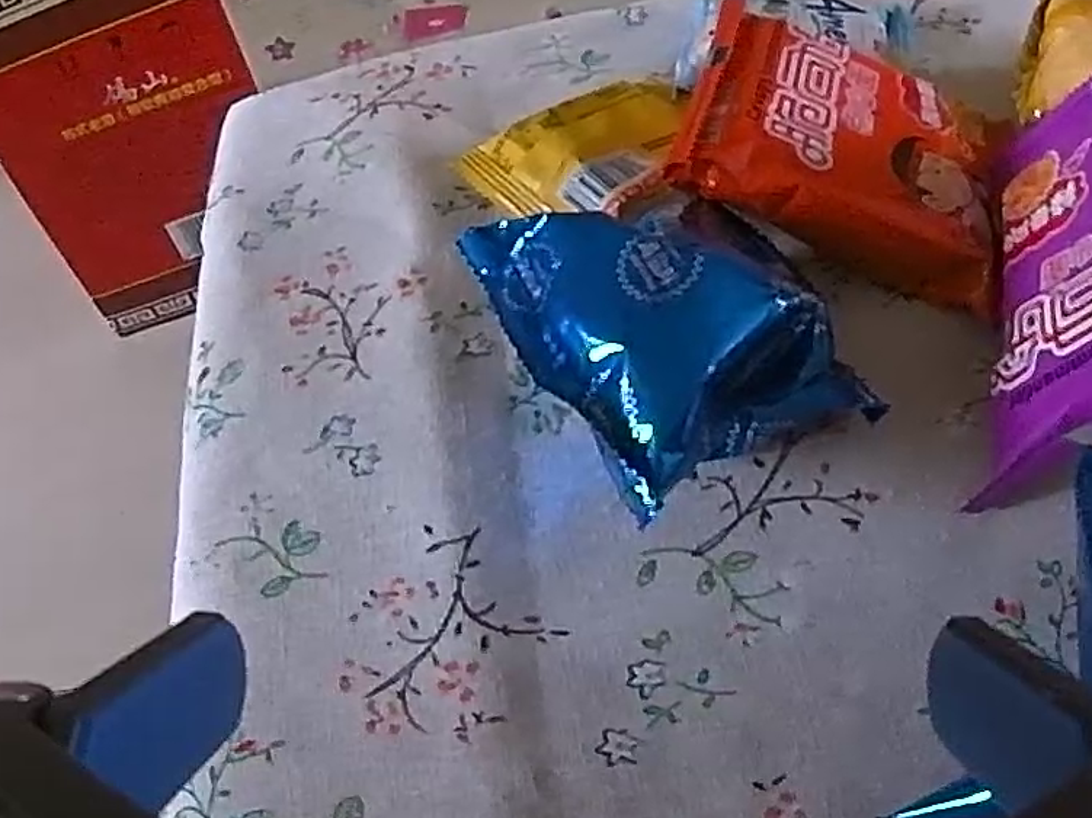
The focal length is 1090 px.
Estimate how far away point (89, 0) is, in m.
0.531
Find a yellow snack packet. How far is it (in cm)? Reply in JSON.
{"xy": [589, 151], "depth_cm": 31.4}
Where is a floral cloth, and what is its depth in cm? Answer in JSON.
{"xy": [516, 702], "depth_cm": 23.3}
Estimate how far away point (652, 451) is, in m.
0.224
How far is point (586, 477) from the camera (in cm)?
26.9
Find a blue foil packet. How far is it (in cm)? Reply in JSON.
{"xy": [678, 334], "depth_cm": 23.0}
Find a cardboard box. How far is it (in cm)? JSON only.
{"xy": [80, 34], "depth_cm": 54.3}
